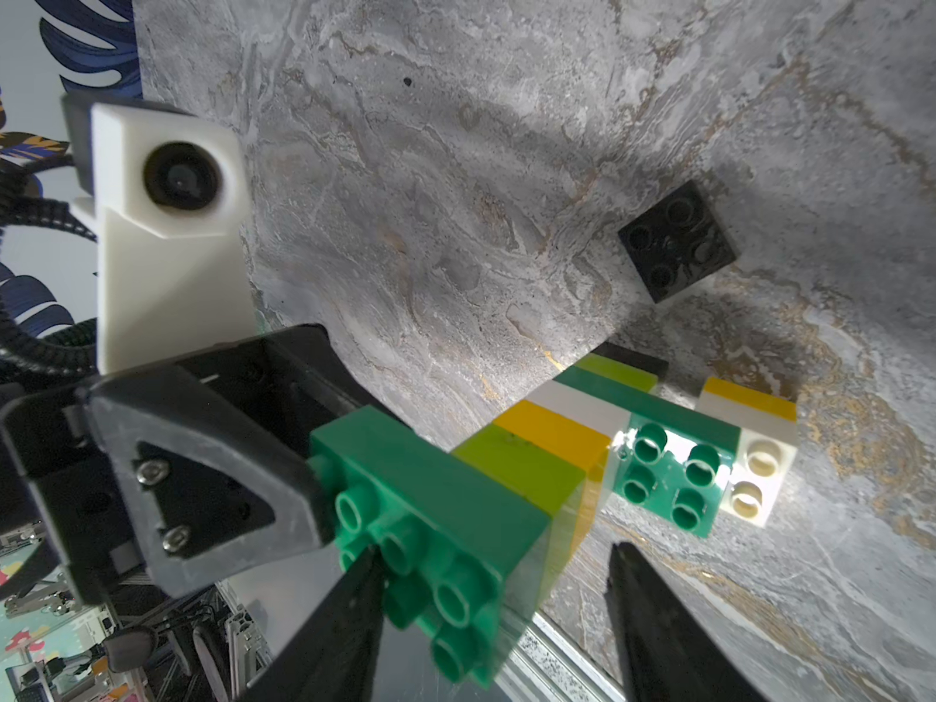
Lining up the fingers on the black lego brick at [674, 240] means moving them six centimetres right and five centimetres up.
Measured left/right from the fingertips, the long green lego brick at [678, 451] sits six centimetres right.
For the fingertips to be even with the black lego brick at [674, 240], the arm must advance nine centimetres.
